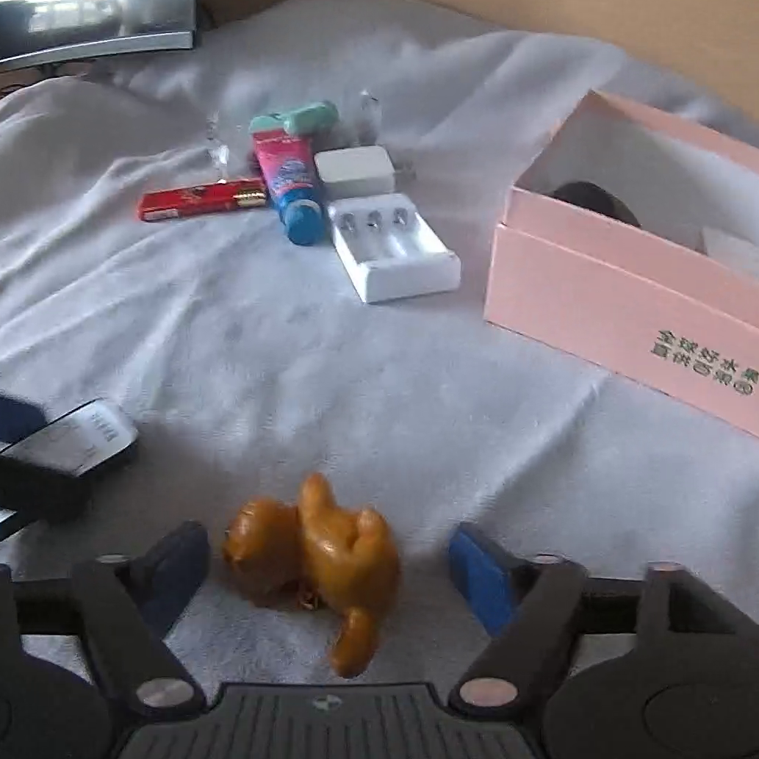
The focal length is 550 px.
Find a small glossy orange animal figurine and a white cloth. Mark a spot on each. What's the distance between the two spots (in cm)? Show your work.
Small glossy orange animal figurine: pixel (333, 555), depth ≈ 13.3 cm
White cloth: pixel (239, 346), depth ≈ 23.4 cm
Difference in the image plane ≈ 7.3 cm
Depth difference = 23.4 − 13.3 = 10.1 cm
Total distance = √(difference in the image plane² + depth difference²) = √(7.3² + 10.1²) = 12.5 cm
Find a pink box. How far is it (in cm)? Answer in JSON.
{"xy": [692, 186], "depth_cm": 28.5}
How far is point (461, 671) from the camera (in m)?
0.138
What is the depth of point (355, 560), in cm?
13.1
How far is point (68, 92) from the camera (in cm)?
40.1
